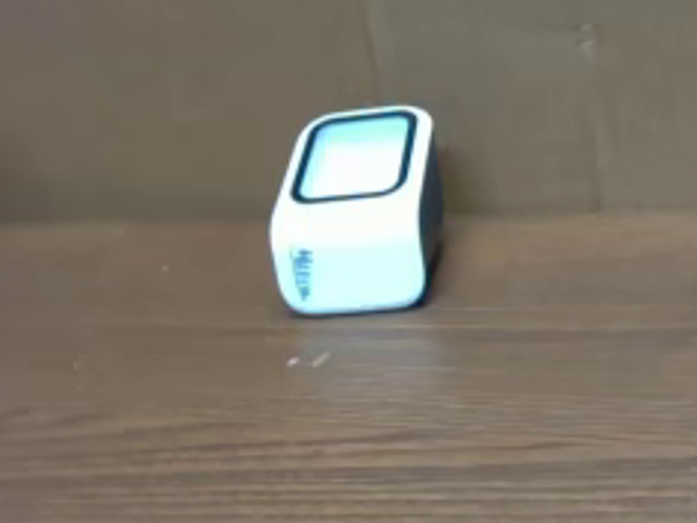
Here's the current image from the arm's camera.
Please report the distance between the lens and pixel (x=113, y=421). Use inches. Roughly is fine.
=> 21
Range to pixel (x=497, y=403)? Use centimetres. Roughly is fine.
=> 46
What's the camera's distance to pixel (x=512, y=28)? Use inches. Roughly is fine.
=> 24
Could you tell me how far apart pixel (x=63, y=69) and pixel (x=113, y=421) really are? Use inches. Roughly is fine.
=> 15
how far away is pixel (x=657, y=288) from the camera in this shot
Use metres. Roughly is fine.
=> 0.53
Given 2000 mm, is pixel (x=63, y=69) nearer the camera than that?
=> yes
